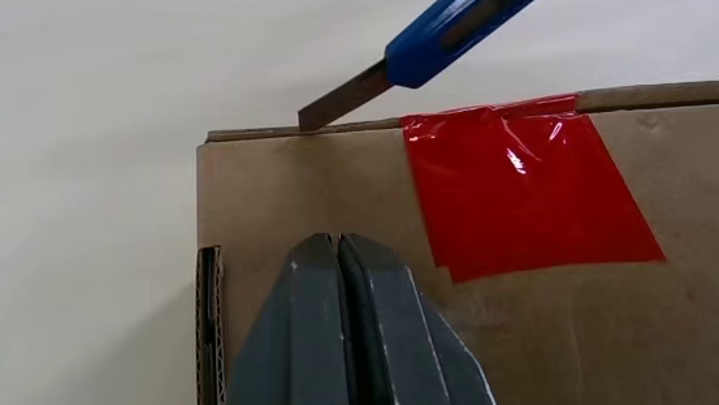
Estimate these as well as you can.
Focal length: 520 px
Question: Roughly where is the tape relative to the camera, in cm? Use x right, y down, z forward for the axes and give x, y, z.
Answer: (5.1, -0.8, 11.6)

